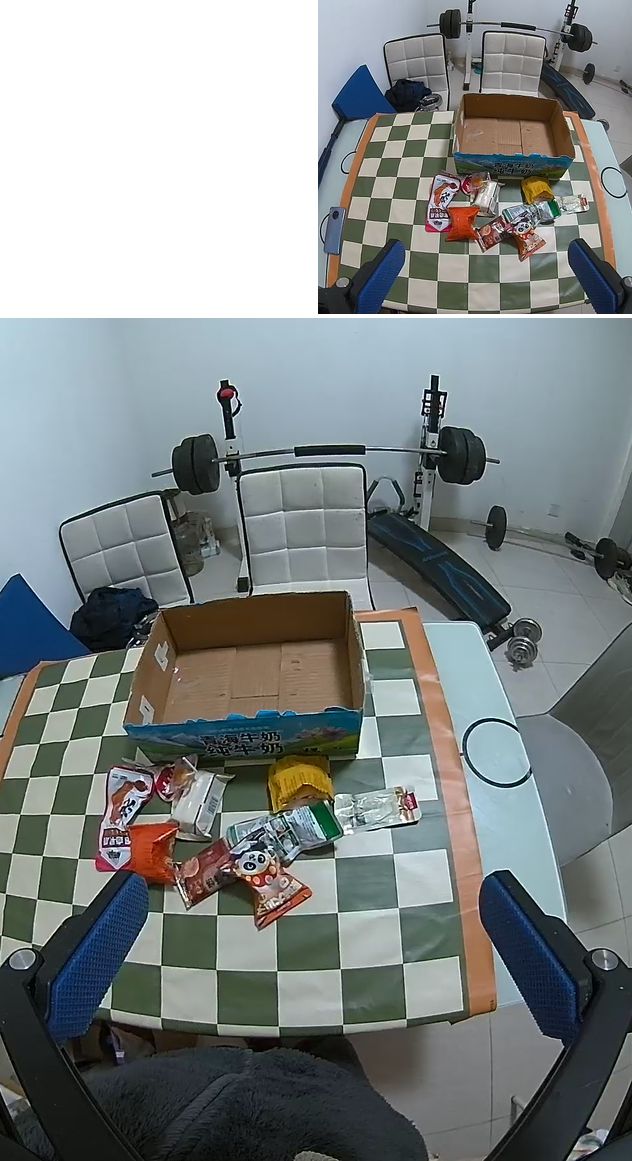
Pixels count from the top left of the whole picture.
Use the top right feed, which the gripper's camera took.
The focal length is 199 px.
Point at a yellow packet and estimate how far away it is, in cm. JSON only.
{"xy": [537, 189], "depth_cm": 54.6}
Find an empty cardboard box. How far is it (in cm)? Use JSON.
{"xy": [510, 134], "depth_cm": 66.9}
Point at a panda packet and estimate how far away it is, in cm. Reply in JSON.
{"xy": [522, 229], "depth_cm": 48.9}
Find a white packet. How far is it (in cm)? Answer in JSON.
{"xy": [486, 197], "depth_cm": 53.6}
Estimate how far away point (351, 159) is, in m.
0.616
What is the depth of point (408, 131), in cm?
67.3
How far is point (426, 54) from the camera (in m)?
1.015
